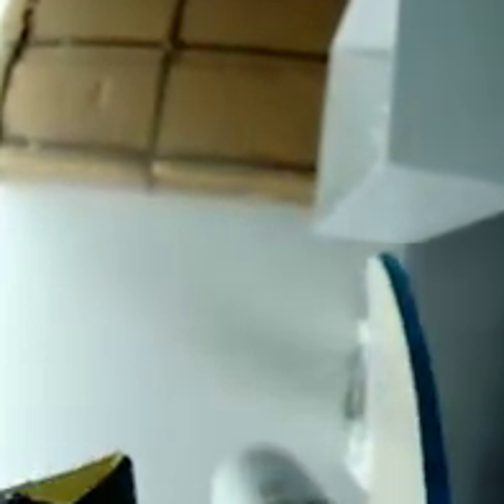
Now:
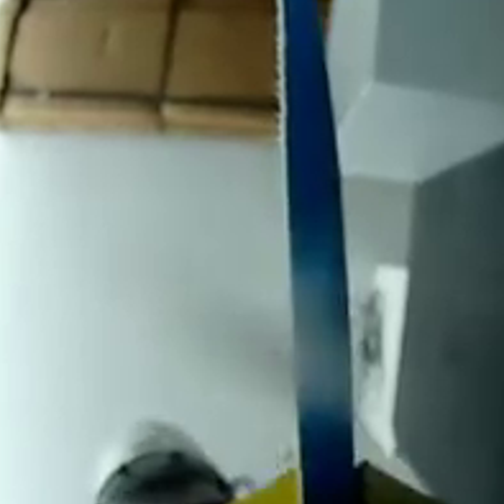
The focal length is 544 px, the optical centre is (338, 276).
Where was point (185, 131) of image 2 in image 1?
[175, 188]
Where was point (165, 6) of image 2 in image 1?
[156, 61]
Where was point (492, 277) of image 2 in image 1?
[486, 336]
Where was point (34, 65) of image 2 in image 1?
[26, 114]
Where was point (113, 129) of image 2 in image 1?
[104, 182]
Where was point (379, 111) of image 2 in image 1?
[388, 186]
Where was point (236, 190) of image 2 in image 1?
[226, 247]
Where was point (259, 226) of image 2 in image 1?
[246, 282]
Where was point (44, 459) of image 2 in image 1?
hidden
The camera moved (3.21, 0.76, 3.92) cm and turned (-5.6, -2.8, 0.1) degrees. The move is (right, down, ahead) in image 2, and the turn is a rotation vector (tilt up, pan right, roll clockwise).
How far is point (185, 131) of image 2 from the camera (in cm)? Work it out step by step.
Same point in image 1: (175, 188)
Lens distortion: too large to triangulate
Depth ≈ 146.1 cm
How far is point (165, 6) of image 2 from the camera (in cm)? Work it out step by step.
Same point in image 1: (156, 61)
Lens distortion: too large to triangulate
Depth ≈ 136.9 cm
